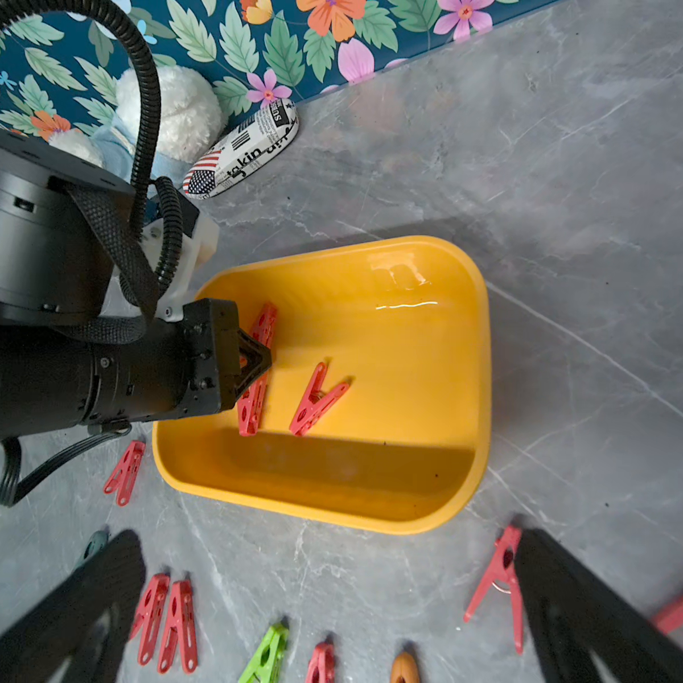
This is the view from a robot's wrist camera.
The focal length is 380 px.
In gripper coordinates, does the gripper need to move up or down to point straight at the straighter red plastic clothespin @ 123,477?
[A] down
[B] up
A
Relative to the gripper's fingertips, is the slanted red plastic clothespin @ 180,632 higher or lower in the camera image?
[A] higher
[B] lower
B
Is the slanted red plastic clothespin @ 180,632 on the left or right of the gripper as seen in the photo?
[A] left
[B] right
A
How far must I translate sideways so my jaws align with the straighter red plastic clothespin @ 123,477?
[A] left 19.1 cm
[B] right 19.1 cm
A
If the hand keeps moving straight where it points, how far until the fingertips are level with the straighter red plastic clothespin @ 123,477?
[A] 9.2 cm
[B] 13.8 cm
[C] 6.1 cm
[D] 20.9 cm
D
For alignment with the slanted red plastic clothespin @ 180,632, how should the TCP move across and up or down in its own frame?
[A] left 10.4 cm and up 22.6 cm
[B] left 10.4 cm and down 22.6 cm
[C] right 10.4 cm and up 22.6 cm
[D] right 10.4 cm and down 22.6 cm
B
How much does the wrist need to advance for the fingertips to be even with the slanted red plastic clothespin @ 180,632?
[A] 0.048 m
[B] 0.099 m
B
